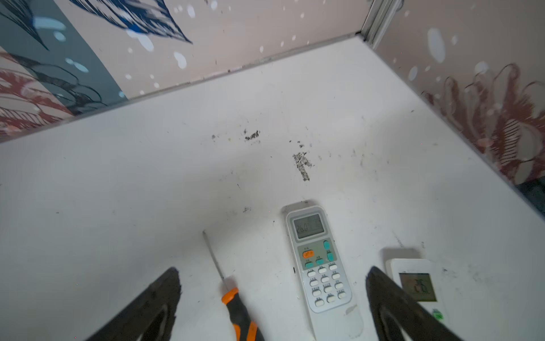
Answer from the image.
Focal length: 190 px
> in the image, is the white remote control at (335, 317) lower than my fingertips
Yes
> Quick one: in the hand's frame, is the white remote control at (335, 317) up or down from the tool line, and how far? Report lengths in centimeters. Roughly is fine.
Down: 15 cm
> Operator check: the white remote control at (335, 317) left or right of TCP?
Right
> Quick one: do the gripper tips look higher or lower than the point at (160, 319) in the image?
Higher
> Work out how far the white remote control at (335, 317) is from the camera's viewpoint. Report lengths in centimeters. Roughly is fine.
Approx. 22 cm
